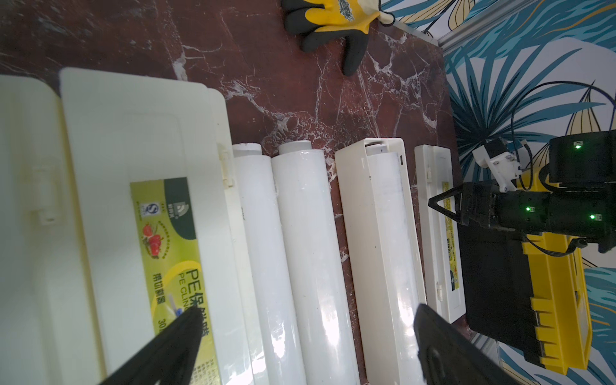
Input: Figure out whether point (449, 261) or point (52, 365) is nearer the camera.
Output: Point (52, 365)
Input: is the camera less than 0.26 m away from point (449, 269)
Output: No
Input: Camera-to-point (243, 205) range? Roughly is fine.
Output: 0.20 m
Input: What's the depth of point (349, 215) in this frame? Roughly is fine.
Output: 0.32 m
